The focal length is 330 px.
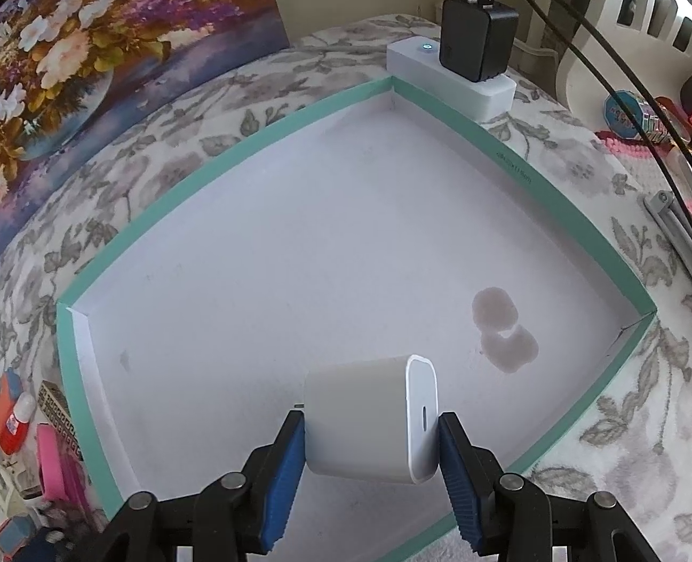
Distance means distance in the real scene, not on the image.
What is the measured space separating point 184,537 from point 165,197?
0.189 m

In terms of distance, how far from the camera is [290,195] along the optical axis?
0.660 ft

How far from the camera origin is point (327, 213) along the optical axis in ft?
0.627

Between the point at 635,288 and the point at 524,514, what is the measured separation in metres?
0.141

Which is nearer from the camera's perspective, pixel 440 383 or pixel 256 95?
pixel 440 383

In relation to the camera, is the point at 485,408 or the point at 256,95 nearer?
the point at 485,408

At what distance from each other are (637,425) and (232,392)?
0.733 feet

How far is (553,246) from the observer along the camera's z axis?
0.164 m

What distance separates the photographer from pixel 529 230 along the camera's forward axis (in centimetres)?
17.0

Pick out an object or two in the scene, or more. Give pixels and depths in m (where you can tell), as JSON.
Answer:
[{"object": "white charger cube", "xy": [368, 410], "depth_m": 0.096}, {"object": "black adapter", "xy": [475, 48]}]

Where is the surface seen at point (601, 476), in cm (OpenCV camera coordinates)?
(13.1, 9.5, 10.6)

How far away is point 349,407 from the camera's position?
3.92 inches

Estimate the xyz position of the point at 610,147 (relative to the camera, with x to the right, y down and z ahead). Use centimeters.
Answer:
(23.5, -13.7, 21.1)

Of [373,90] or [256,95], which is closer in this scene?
[373,90]

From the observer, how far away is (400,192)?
0.192 metres

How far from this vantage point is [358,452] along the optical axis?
9.3cm

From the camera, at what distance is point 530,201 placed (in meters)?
0.170

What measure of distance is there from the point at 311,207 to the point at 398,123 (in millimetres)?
96
